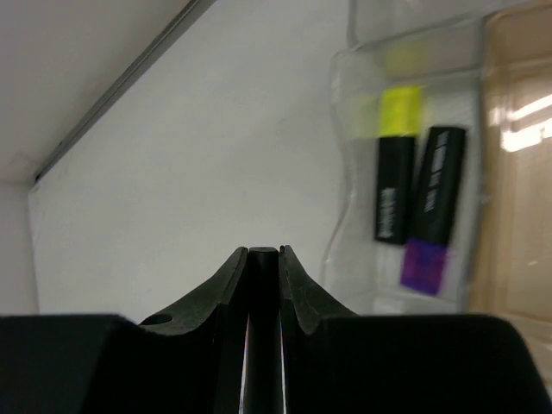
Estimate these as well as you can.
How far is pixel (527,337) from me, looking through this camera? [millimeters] 194 mm
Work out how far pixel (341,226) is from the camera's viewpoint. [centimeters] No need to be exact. 27 cm
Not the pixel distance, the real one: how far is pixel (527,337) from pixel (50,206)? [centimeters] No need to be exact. 73 cm
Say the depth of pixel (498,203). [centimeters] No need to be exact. 20 cm
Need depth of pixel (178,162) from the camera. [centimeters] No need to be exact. 39 cm
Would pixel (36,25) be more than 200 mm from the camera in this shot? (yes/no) yes
